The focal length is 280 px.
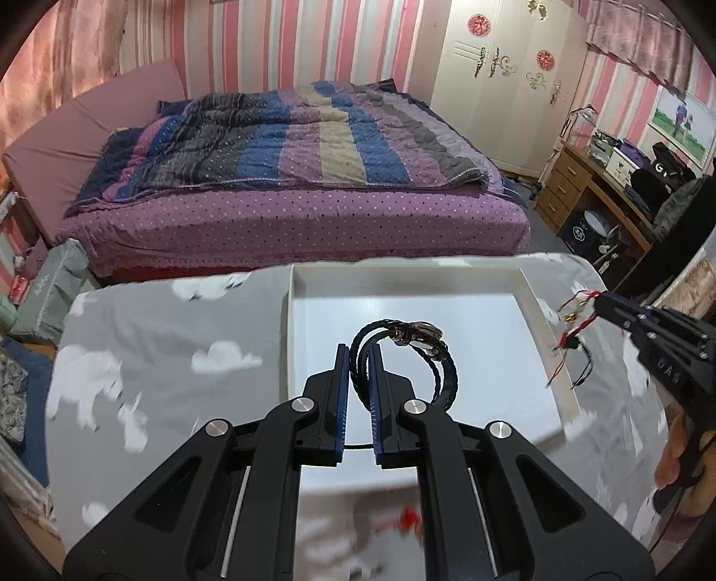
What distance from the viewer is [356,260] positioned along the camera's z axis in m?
1.06

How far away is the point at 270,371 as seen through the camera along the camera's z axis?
26.0cm

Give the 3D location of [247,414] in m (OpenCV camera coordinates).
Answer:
(-0.105, 0.124, 0.228)

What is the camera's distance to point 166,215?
2.609 ft

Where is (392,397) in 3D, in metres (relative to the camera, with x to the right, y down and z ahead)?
(0.011, 0.037, 0.085)

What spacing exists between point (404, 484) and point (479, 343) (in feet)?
0.62

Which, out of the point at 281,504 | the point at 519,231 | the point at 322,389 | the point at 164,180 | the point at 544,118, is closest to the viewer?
the point at 281,504

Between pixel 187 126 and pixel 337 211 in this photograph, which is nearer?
pixel 337 211

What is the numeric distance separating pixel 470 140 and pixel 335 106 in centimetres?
133.4

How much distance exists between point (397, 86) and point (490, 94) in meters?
0.91

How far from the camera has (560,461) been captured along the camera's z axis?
0.709 feet

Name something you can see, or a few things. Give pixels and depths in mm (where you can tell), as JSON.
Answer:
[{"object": "bed", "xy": [291, 214], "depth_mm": 878}, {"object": "table", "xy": [170, 357], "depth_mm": 245}, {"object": "dark braided bracelet", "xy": [405, 357]}, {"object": "tray", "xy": [543, 352], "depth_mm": 306}]

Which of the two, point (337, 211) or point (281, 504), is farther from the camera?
point (337, 211)

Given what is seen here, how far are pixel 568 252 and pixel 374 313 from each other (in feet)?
7.50

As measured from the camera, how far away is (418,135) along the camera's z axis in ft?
4.12

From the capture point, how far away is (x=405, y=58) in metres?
1.92

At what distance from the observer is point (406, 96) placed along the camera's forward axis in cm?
196.1

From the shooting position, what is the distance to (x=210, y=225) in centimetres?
83.0
